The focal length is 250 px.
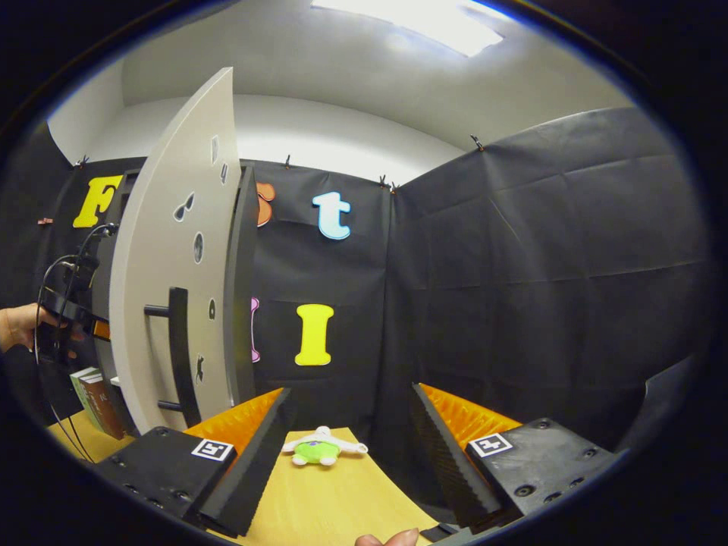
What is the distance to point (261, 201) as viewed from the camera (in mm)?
981

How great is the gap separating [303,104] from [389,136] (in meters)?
0.718

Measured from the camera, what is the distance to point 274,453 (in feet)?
0.279

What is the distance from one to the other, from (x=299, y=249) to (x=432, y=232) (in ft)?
1.985

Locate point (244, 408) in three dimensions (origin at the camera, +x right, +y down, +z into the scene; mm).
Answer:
(-66, 86, 106)

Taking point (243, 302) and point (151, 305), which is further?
point (243, 302)

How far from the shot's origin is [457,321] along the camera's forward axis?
868 millimetres

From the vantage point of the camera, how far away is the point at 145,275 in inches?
5.47

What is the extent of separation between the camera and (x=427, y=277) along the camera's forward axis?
3.446 feet

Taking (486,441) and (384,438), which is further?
(384,438)

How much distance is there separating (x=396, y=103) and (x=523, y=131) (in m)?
1.317

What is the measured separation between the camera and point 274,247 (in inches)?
39.78

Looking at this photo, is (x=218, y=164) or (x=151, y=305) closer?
(x=151, y=305)

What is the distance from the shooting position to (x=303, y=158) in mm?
1161

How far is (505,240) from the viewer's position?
2.384 feet

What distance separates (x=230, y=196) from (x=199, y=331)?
321 mm

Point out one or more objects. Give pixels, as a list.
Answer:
- dark bar handle (180, 356)

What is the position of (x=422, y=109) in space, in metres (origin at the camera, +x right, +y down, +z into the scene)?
(0.501, -1.512, 1.537)
